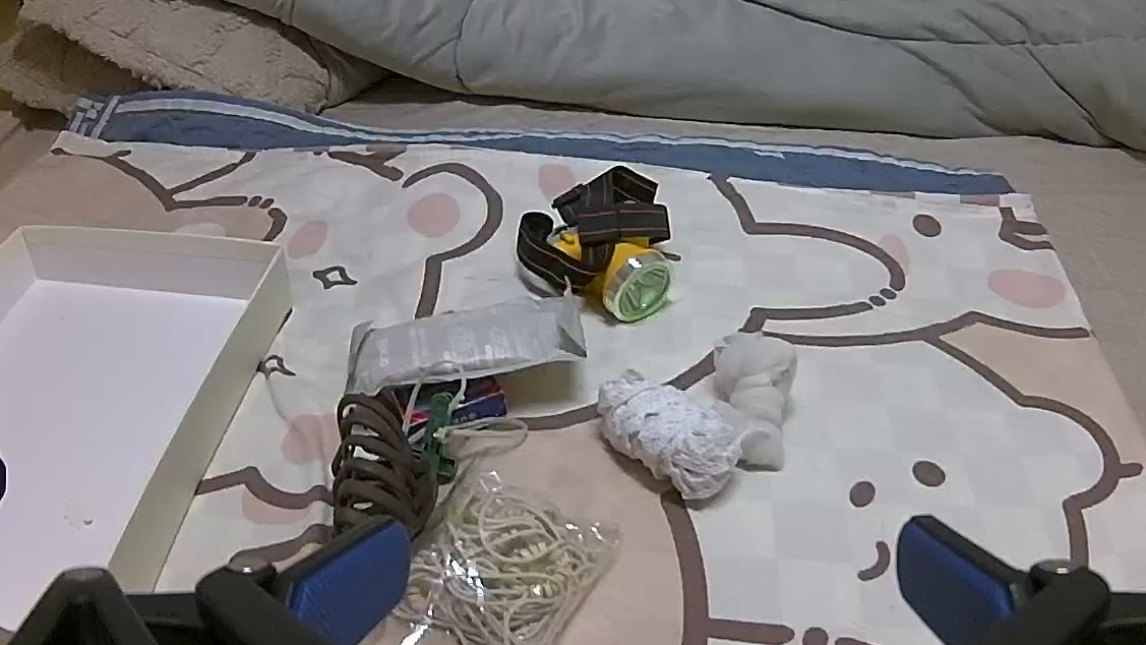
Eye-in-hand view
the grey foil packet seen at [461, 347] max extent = 5.4 in.
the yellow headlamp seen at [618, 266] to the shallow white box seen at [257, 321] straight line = 9.3 in.
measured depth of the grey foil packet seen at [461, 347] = 16.3 in.
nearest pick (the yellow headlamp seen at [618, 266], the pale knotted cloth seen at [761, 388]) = The pale knotted cloth.
